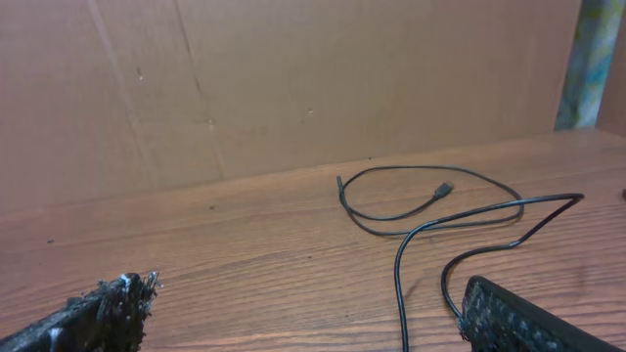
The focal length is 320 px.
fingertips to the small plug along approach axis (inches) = 13.7
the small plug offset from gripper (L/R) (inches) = right: 7.7
